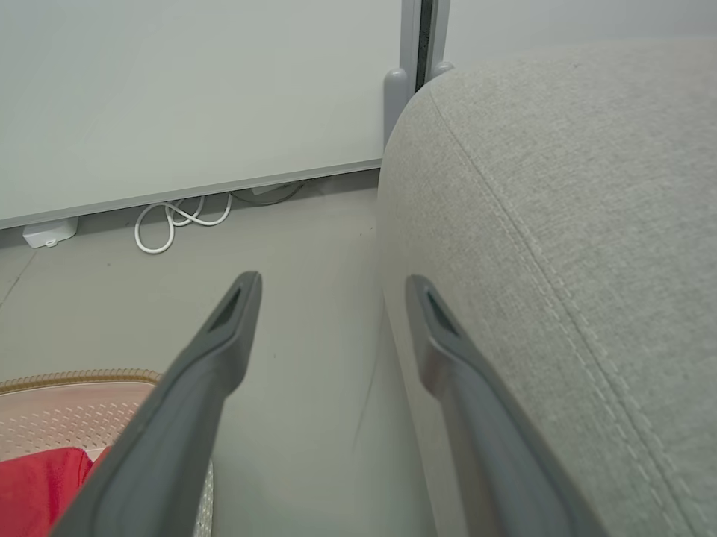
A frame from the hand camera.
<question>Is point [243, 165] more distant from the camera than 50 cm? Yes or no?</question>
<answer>yes</answer>
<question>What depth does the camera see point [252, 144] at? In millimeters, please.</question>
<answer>637</answer>
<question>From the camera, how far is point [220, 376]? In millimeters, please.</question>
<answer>76</answer>
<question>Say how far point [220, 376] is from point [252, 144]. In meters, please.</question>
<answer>0.633</answer>
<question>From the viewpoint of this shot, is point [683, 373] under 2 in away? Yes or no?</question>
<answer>no</answer>
